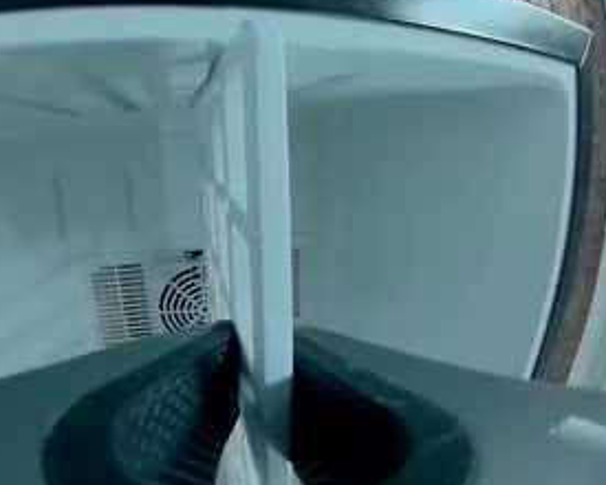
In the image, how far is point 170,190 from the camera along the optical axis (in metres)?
0.238

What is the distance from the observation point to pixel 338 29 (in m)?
0.070

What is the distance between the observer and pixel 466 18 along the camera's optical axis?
0.085 m

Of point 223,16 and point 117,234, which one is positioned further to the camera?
point 117,234

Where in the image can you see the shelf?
(252, 278)

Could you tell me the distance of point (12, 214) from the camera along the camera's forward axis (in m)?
0.193

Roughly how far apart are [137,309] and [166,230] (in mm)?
83

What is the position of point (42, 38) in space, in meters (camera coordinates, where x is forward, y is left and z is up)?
(0.057, 0.065, 0.049)

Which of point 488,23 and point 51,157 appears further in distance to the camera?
point 51,157

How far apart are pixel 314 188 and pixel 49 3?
0.258 metres

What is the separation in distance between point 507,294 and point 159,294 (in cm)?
26.1

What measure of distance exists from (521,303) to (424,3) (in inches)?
6.43

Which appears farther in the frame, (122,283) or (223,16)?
(122,283)

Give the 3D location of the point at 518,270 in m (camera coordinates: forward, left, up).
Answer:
(0.172, -0.117, -0.019)

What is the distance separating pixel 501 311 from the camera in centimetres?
18.3

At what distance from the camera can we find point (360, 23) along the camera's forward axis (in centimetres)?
7.3

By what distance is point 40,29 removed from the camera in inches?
2.18

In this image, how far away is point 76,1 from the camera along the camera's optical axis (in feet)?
0.152
